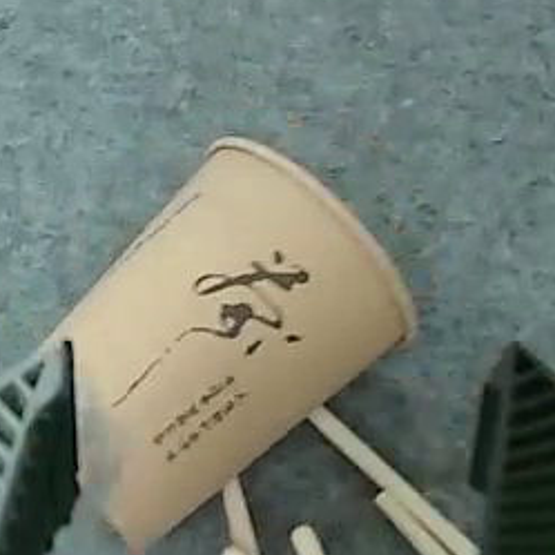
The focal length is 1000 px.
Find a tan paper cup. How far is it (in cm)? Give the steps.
Position in the image: (252, 299)
Endpoints: (131, 243), (285, 434)
Size in pixels = sqrt((285 - 131)**2 + (434 - 243)**2) = 245 px
True size ~ 5.9 cm
Depth = focal length * true size / size in pixels = 1000 * 5.9 / 245 = 24.1 cm
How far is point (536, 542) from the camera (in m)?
0.095
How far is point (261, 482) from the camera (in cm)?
26.6
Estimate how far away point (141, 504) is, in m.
0.221
